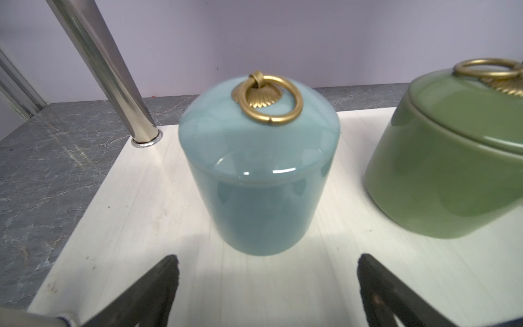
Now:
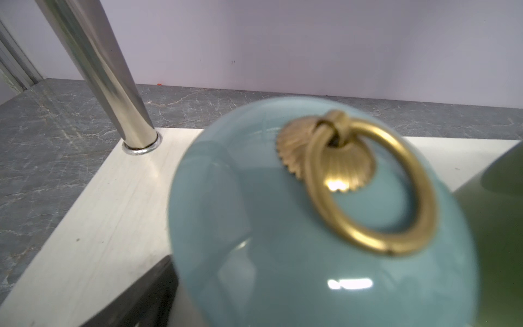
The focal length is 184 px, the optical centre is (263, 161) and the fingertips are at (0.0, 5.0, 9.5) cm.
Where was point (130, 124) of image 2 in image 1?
[137, 121]
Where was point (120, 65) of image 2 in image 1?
[125, 74]
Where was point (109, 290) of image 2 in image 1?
[137, 233]
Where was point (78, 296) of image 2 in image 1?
[116, 239]
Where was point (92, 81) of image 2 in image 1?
[107, 89]
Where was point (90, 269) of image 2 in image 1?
[121, 223]
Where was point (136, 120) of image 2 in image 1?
[141, 119]
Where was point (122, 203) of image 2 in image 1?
[137, 181]
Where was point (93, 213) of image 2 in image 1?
[116, 190]
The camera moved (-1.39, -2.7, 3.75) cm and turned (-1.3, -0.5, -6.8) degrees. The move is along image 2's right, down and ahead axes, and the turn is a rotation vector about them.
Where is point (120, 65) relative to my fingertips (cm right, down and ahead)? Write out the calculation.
Match in image 1: (125, 74)
Lens distortion: small
Without the rotation = (125, 74) rotated by (1.3, 0.5, 6.8) degrees = (137, 54)
Parallax in x = 137 - 120 = 17 px
Pixels from centre = 137 - 263 = -126 px
Depth = (focal length * move right - pixels from centre * move ahead) / parallax = (184 * (-1.39) - (-126) * 3.75) / 17 = (-255.76 - (-472.5)) / 17 = 216.74 / 17 = 12.7 cm
Right of the camera ≈ -9.9 cm
Down from the camera ≈ -6.2 cm
Offset = (right, down, depth) - fingertips = (-9.9, -6.2, 12.7) - (0.0, 5.0, 9.5) = (-9.9, -11.2, 3.2) cm
If I closed now, would that point be between the fingertips? no
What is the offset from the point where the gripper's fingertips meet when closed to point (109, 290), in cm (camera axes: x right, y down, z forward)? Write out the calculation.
Match in image 1: (137, 233)
Lens distortion: small
Without the rotation = (137, 233) rotated by (1.3, 0.5, 6.8) degrees = (133, 213)
Parallax in y = 213 - 290 = -77 px
Pixels from centre = 213 - 161 = 52 px
Depth = (focal length * move down - pixels from centre * move ahead) / parallax = (184 * (-2.7) - 52 * 3.75) / (-77) = (-496.8 - 195) / (-77) = -691.8 / (-77) = 9.0 cm
Right of the camera ≈ -7.6 cm
Down from the camera ≈ 5.9 cm
Offset = (right, down, depth) - fingertips = (-7.6, 5.9, 9.0) - (0.0, 5.0, 9.5) = (-7.6, 0.9, -0.5) cm
If I closed now, would that point be between the fingertips? no
